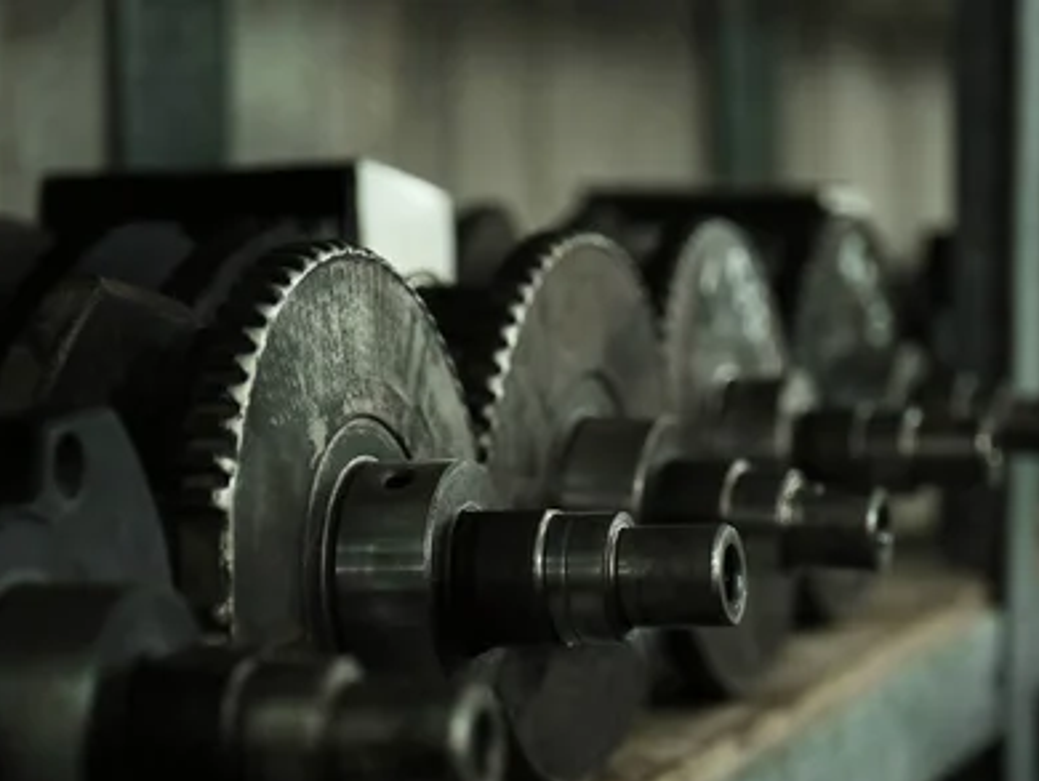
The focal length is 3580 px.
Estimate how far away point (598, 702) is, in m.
1.490
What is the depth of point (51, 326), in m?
1.240
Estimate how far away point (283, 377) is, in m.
1.231
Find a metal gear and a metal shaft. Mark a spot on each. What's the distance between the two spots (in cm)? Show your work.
Metal gear: pixel (275, 499), depth: about 122.5 cm
Metal shaft: pixel (502, 571), depth: about 125.1 cm
Gap across the image: about 8.0 cm
Depth gap = 125.1 - 122.5 = 2.6 cm
Straight-line distance = sqrt(gap across the image^2 + depth gap^2) = sqrt(8.0^2 + 2.6^2) = 8.4 cm
